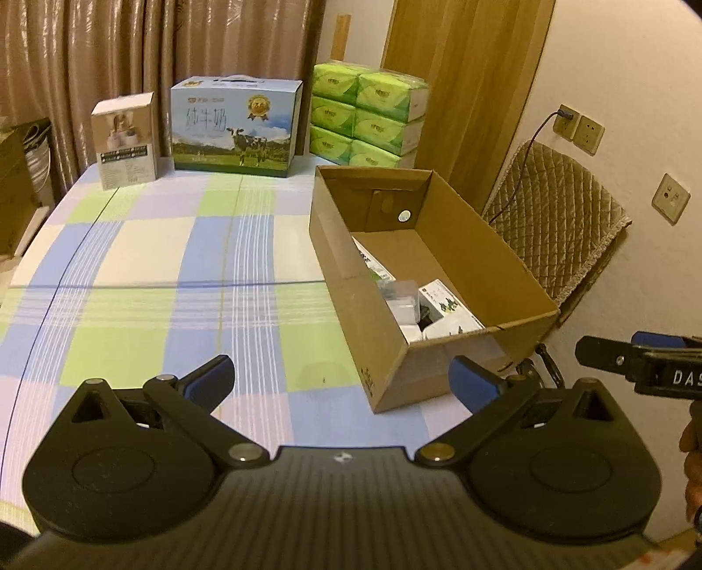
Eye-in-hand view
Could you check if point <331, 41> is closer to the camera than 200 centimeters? Yes.
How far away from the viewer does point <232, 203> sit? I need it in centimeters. 58.2
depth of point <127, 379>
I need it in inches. 11.9
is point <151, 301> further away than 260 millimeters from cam Yes.
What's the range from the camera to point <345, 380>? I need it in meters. 0.361
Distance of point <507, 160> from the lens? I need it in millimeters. 920
